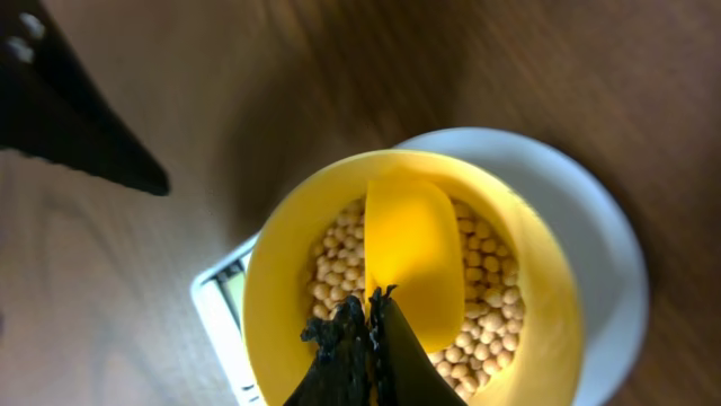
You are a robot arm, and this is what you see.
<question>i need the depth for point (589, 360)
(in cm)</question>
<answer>About 15.5cm.</answer>
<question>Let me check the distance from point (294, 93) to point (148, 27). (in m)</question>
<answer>Around 0.136m.</answer>
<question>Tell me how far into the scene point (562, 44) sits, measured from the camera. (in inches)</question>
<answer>The camera is 7.9in from point (562, 44).</answer>
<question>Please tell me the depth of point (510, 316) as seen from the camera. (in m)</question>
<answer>Roughly 0.148m from the viewpoint.</answer>
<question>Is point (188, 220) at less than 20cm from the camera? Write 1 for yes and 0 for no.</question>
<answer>0</answer>
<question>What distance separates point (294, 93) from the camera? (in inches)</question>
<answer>Depth: 9.4in.</answer>
